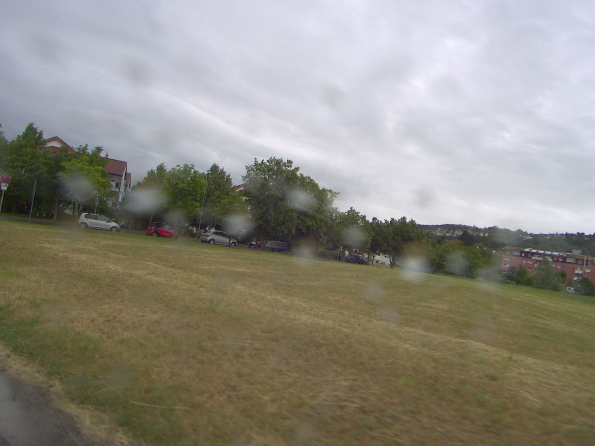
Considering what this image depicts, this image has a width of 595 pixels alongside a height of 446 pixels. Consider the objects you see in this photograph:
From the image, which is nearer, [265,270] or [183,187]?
[265,270]

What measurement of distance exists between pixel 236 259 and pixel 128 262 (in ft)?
29.5

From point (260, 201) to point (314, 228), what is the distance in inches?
274

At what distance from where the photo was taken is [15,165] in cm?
4080

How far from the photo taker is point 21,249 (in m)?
10.7

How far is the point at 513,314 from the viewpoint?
41.0ft

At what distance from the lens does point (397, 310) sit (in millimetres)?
9248

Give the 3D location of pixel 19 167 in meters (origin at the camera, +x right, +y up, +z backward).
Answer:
(-28.97, 5.55, -40.65)

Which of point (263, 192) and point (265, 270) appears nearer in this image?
point (265, 270)

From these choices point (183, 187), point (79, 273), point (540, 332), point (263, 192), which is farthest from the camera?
point (263, 192)

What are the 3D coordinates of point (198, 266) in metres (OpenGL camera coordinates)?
(-3.45, -1.48, -13.05)

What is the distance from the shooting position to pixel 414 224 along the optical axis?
211ft

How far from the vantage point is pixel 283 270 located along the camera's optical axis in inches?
683

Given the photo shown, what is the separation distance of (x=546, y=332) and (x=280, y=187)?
34.3 m

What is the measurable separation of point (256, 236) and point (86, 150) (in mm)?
25944

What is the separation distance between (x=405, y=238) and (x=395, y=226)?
2753 mm

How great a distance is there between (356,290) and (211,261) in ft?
22.8

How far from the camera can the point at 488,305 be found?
1471 centimetres

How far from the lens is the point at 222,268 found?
13566 mm

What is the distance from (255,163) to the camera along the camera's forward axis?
141 feet

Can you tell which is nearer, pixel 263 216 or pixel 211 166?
pixel 263 216

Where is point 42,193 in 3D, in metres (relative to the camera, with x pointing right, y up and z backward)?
(-24.14, 2.68, -36.72)

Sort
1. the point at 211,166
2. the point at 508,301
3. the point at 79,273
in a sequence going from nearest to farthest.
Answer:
1. the point at 79,273
2. the point at 508,301
3. the point at 211,166
